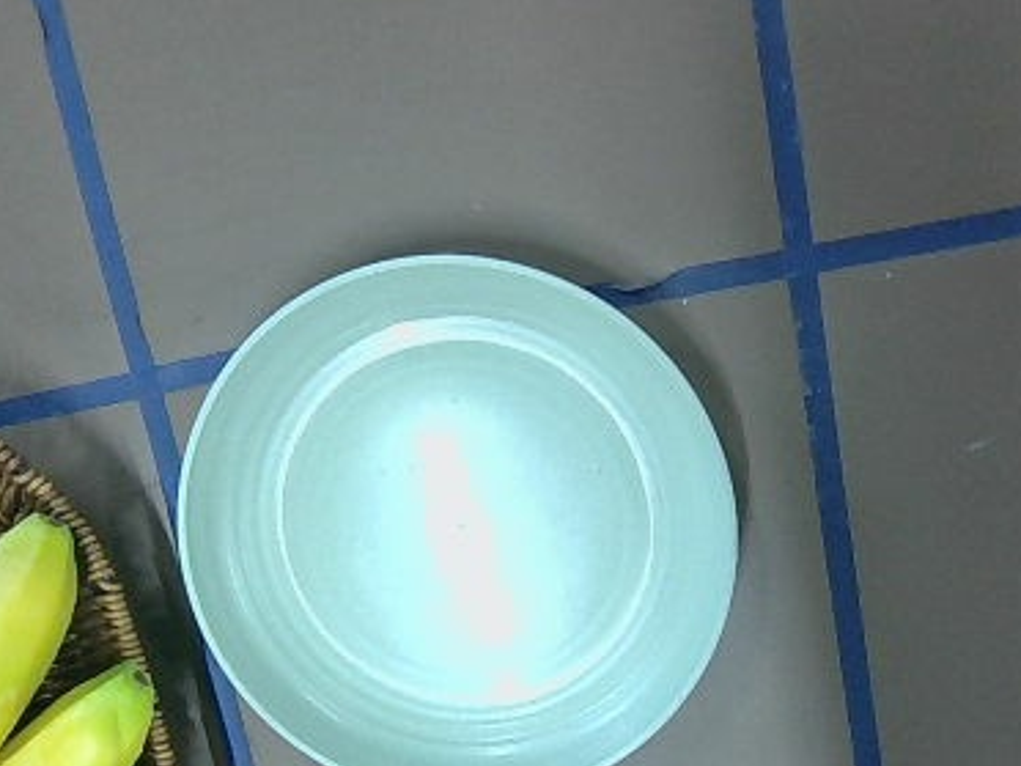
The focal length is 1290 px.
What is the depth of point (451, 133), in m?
0.434
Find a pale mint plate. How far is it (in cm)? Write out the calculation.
Location: (462, 531)
Edges: (179, 528), (736, 528)
Apparent size = 736 - 179 = 557 px
Real size ≈ 19.6 cm
Distance from the camera = focal length * real size / apparent size = 1290 * 19.6 / 557 = 45.4 cm
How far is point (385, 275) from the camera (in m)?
0.429
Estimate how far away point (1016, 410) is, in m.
0.438
